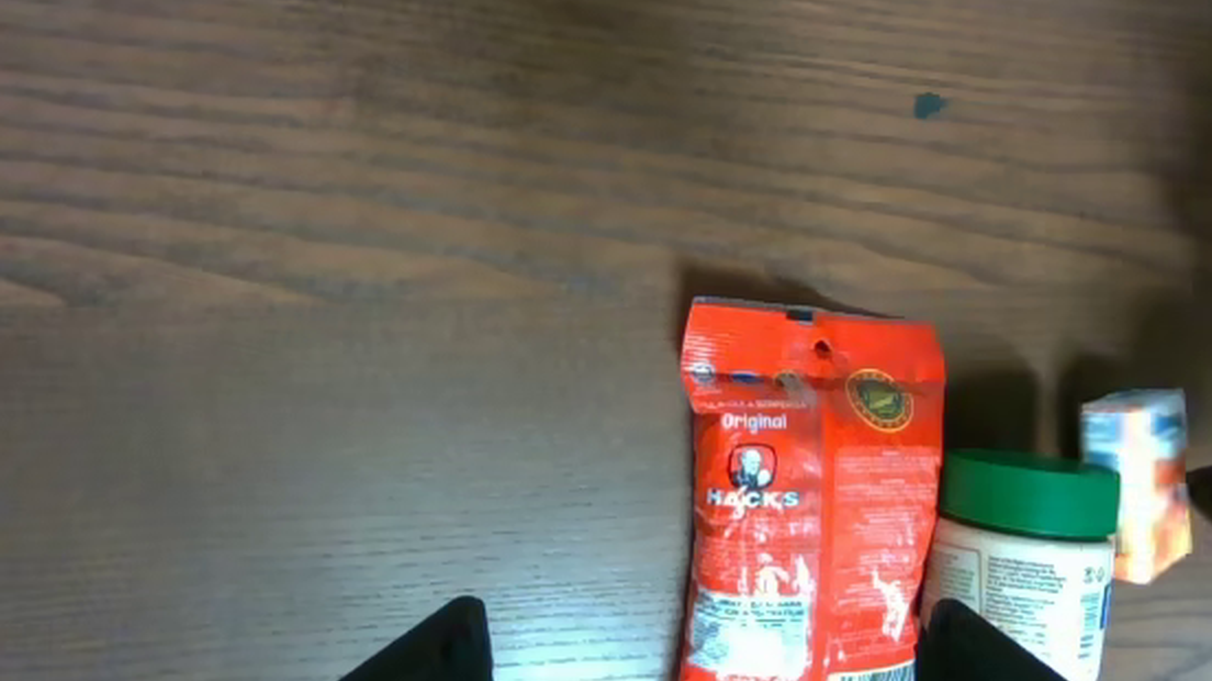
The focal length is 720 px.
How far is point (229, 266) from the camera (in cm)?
24.1
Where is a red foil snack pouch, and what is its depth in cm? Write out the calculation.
Location: (813, 385)
Edges: (694, 514), (933, 521)
Span in pixels = sqrt((933 - 694)**2 + (521 - 514)**2) = 239 px
Actual span ~ 9.2 cm
Depth = focal length * actual span / span in pixels = 720 * 9.2 / 239 = 27.7 cm
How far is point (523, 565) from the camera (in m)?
0.270
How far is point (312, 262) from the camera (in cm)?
24.7
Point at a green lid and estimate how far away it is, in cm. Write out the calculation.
Location: (1017, 493)
Edges: (1024, 532), (1036, 458)
Span in pixels = sqrt((1036 - 1024)**2 + (532 - 458)**2) = 75 px
Actual span ~ 2.8 cm
Depth = focal length * actual span / span in pixels = 720 * 2.8 / 75 = 26.9 cm
